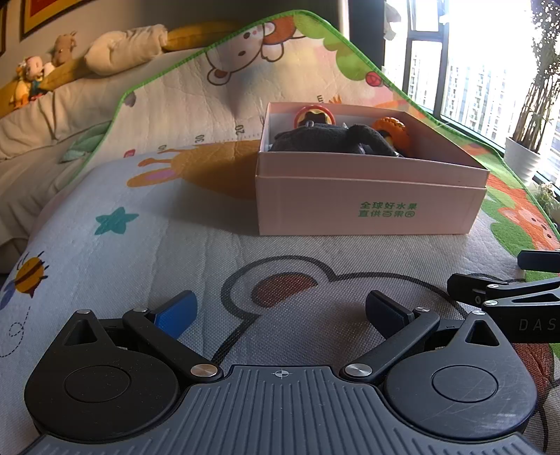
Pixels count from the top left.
<question>Now determine: point (345, 290) or point (383, 387), which is farther from the camera?</question>
<answer>Point (345, 290), it's more distant.</answer>
<question>Ranking point (385, 373) and point (225, 313) by distance from the camera, which comes out farther?</question>
<answer>Looks like point (225, 313).</answer>
<question>What's the distance from my viewpoint to point (228, 324)?</question>
<answer>0.143 m.</answer>
<question>Distance of point (425, 371) from the lens?</question>
<answer>The camera is 0.054 m from point (425, 371).</answer>
